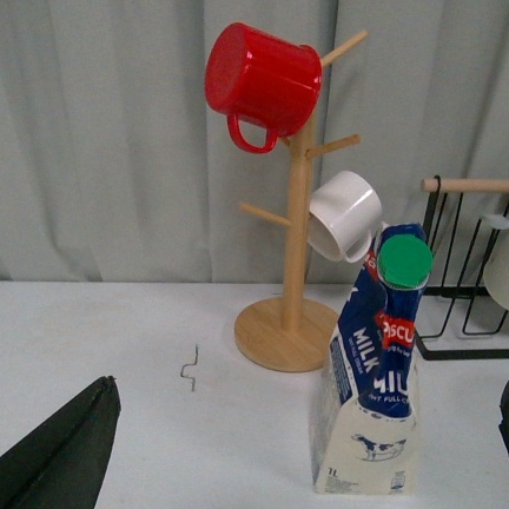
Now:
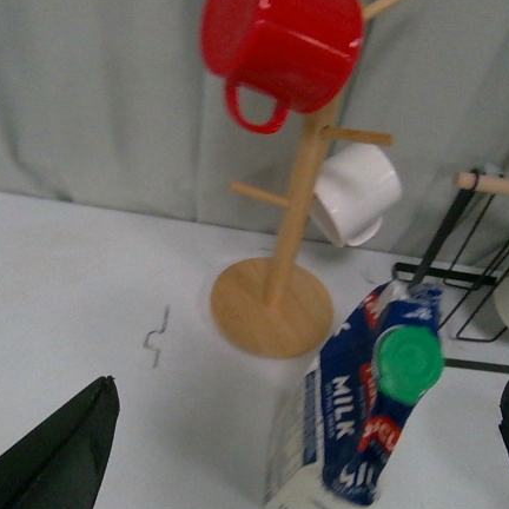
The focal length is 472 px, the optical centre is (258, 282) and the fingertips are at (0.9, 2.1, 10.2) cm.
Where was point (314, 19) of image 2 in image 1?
[285, 64]
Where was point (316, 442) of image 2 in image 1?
[349, 382]
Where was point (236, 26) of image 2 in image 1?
[230, 74]
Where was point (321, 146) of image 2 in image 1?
[307, 166]
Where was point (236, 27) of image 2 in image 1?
[230, 75]
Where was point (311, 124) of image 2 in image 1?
[297, 150]
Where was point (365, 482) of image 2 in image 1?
[397, 389]
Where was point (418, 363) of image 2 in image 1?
[411, 257]
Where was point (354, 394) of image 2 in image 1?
[373, 338]
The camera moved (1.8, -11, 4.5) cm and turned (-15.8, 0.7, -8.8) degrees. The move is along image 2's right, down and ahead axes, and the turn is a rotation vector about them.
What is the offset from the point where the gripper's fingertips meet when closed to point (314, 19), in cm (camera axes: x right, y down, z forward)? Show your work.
Same point in image 1: (285, 64)
Lens distortion: small
With the camera's turn undone = (285, 64) rotated by (15.8, -0.7, 8.8) degrees = (335, -113)
Shift in y = -113 − 19 = -132 px
Pixels from centre = -113 − 282 = -395 px
Depth = (focal length × move down − pixels from centre × move ahead) / shift = (472 × (-11) − (-395) × 4.5) / (-132) = (-5192 − (-1777.5)) / (-132) = -3414.5 / (-132) = 25.9 cm
Right of the camera = (x − centre x) × depth / focal length = (314 − 258) × 25.9 / 472 = 3.1 cm
Down from the camera = (y − centre y) × depth / focal length = (19 − 282) × 25.9 / 472 = -14.4 cm
From the fingertips = (right, down, depth) − fingertips = (3.1, -14.4, 25.9) − (0.9, 2.1, 10.2) = (2.2, -16.5, 15.7) cm
If I closed now, would that point be between the fingertips? no
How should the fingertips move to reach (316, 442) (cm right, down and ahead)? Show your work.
Same point in image 1: (349, 382)
Lens distortion: small
With the camera's turn undone = (349, 382) rotated by (15.8, -0.7, 8.8) degrees = (335, 263)
Shift in y = 263 − 442 = -179 px
Pixels from centre = 263 − 282 = -19 px
Depth = (focal length × move down − pixels from centre × move ahead) / shift = (472 × (-11) − (-19) × 4.5) / (-179) = (-5192 − (-85.5)) / (-179) = -5106.5 / (-179) = 28.5 cm
Right of the camera = (x − centre x) × depth / focal length = (316 − 258) × 28.5 / 472 = 3.5 cm
Down from the camera = (y − centre y) × depth / focal length = (442 − 282) × 28.5 / 472 = 9.7 cm
From the fingertips = (right, down, depth) − fingertips = (3.5, 9.7, 28.5) − (0.9, 2.1, 10.2) = (2.6, 7.6, 18.3) cm
If I closed now, would that point be between the fingertips? no
